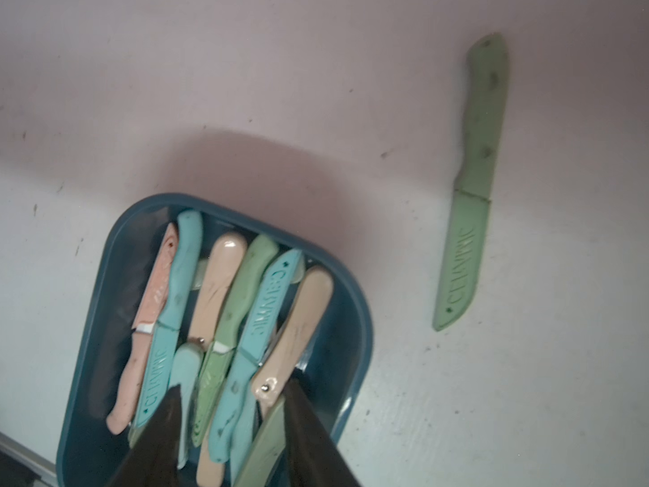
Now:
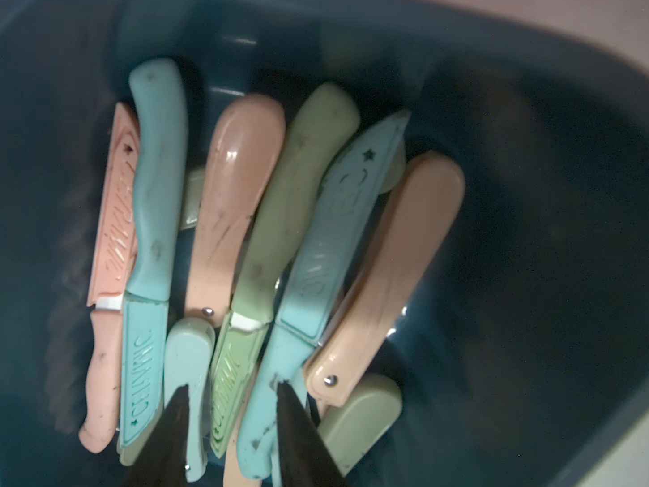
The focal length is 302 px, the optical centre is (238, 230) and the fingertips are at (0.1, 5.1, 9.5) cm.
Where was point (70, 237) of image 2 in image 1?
[131, 287]
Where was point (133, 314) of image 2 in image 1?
[158, 335]
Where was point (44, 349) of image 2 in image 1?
[97, 354]
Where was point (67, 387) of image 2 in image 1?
[107, 381]
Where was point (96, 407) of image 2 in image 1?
[123, 397]
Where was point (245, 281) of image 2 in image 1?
[223, 322]
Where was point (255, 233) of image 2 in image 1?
[229, 296]
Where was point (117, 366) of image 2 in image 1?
[142, 369]
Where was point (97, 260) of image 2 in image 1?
[143, 301]
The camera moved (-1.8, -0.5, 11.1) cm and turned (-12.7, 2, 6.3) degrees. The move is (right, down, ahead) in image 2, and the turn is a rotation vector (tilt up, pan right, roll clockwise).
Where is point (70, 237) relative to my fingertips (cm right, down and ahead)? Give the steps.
Match in image 1: (131, 287)
Lens distortion: small
Corrected for the turn = (131, 287) rotated by (12.7, -2, -6.3) degrees = (125, 232)
Parallax in x = 125 - 70 = 55 px
Pixels from centre = 125 - 238 = -113 px
Depth = (focal length × move right - pixels from centre × move ahead) / parallax = (302 × (-1.8) - (-113) × 11.1) / 55 = (-543.6 - (-1254.3)) / 55 = 710.7 / 55 = 12.9 cm
Right of the camera = (x - centre x) × depth / focal length = (70 - 238) × 12.9 / 302 = -7.2 cm
Down from the camera = (y - centre y) × depth / focal length = (237 - 230) × 12.9 / 302 = 0.3 cm
Offset = (right, down, depth) - fingertips = (-7.2, 0.3, 12.9) - (0.1, 5.1, 9.5) = (-7.3, -4.8, 3.4) cm
If I closed now, would that point be between the fingertips? no
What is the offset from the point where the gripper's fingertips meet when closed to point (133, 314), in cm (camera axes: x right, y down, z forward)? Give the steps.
Match in image 1: (158, 335)
Lens distortion: small, but non-square pixels can throw off triangulation
Depth by eye ≈ 13.3 cm
Right of the camera ≈ -4.6 cm
Down from the camera ≈ 3.5 cm
Offset = (right, down, depth) - fingertips = (-4.6, 3.5, 13.3) - (0.1, 5.1, 9.5) = (-4.7, -1.6, 3.8) cm
If I closed now, would that point be between the fingertips? no
